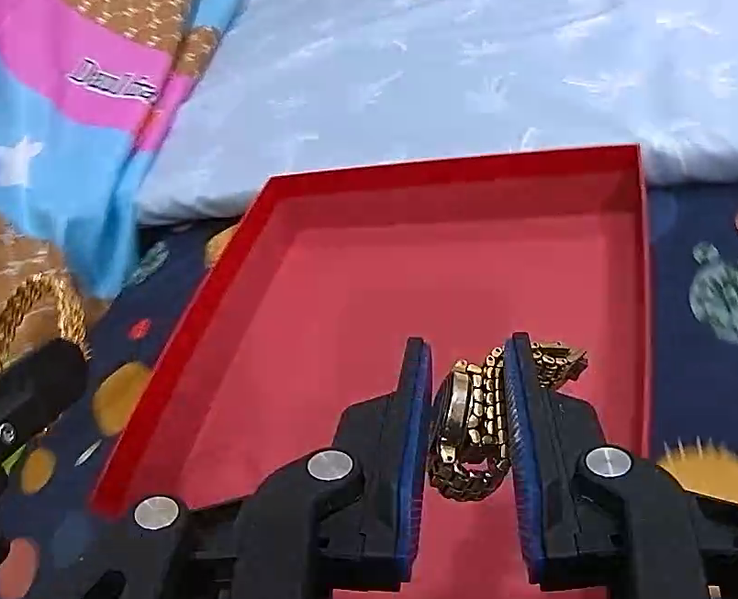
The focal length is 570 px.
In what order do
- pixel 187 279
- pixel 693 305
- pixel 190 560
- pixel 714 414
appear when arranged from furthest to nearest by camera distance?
1. pixel 187 279
2. pixel 693 305
3. pixel 714 414
4. pixel 190 560

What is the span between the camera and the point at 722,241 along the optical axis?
264 millimetres

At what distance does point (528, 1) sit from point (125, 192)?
0.40 m

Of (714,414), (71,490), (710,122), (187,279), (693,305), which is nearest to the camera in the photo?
(714,414)

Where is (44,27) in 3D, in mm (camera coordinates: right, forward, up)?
(-383, 514, 281)

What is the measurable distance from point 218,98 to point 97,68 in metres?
0.16

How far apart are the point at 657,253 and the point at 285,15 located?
1.823 feet

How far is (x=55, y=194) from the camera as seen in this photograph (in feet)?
1.48

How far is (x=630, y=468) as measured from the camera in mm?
68

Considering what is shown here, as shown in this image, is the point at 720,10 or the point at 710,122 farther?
the point at 720,10

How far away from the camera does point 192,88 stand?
1.871ft

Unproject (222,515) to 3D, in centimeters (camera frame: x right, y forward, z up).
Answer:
(-2.1, 7.5, -3.1)

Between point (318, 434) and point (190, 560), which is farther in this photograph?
point (318, 434)

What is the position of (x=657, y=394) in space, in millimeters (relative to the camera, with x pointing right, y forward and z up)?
(126, 229, -46)

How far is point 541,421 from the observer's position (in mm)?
83

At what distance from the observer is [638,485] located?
65 millimetres

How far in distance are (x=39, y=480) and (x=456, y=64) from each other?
1.466 feet

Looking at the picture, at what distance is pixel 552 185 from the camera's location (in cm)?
30.4

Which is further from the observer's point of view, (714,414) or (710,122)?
(710,122)

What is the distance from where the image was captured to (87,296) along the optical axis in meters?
0.45

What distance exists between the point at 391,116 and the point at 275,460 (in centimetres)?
25.3

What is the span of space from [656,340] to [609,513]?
0.21 meters

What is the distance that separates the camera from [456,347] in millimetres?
291
